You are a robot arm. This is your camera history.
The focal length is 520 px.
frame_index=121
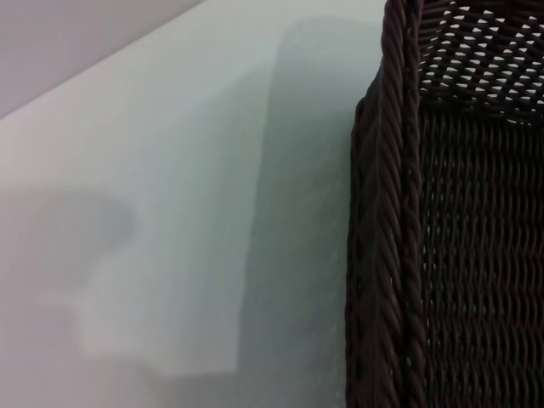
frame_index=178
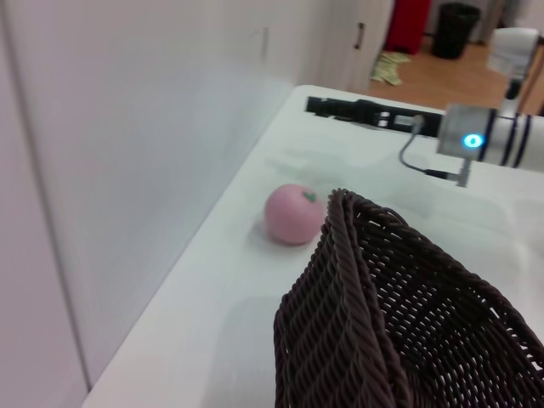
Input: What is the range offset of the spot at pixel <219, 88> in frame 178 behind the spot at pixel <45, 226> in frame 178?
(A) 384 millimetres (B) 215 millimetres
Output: B
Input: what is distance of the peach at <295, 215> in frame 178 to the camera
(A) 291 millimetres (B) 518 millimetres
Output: B
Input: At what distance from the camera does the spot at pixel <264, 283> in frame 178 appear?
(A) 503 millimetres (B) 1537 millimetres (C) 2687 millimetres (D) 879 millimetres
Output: A
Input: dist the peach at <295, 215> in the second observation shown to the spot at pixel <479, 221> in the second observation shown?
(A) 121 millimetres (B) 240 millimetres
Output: B
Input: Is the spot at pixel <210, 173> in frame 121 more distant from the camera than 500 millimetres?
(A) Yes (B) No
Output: B
